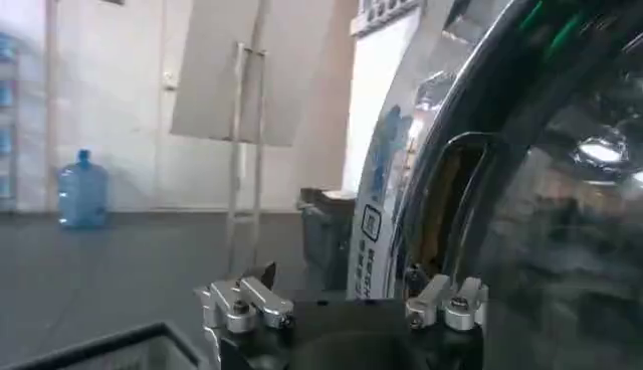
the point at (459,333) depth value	132 mm.
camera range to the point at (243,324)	129 mm.
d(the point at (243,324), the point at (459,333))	85 mm.
